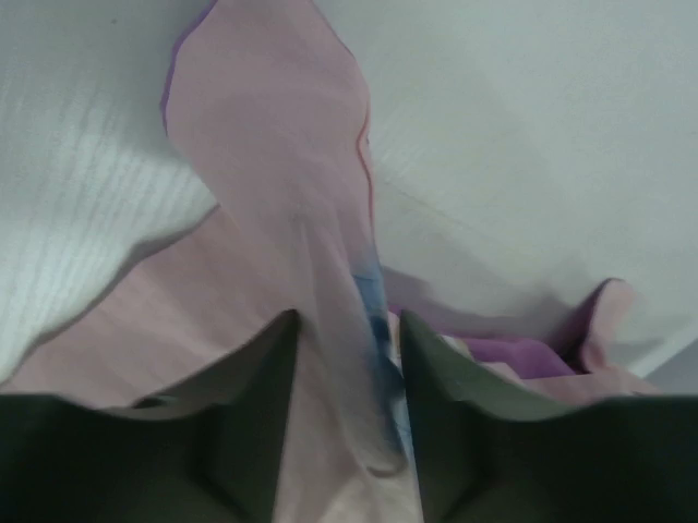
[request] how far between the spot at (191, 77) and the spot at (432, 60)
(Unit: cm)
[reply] Somewhere around 9cm.
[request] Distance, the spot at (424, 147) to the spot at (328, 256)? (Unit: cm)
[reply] I get 8cm.
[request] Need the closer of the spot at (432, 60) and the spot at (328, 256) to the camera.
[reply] Pretty sure it's the spot at (328, 256).
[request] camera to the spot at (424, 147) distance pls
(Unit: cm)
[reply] Looks like 19cm.
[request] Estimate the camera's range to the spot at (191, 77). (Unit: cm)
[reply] The spot at (191, 77) sits about 13cm away.
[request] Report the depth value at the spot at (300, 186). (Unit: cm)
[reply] The camera is 15cm from the spot at (300, 186).
